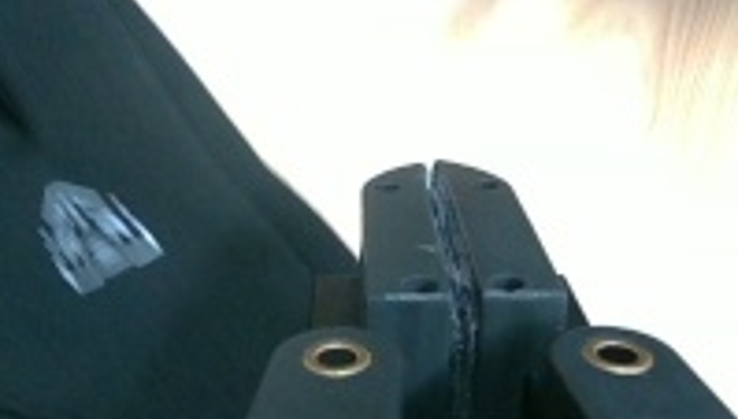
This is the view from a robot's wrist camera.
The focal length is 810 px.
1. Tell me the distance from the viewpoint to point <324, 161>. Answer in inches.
6.2 inches.
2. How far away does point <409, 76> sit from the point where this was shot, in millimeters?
176 millimeters.
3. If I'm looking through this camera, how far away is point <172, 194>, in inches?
5.7 inches.
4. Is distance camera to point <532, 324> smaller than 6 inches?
Yes.
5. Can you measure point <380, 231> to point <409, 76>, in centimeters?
8.6 centimeters.
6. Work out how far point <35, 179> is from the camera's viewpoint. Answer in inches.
5.4 inches.
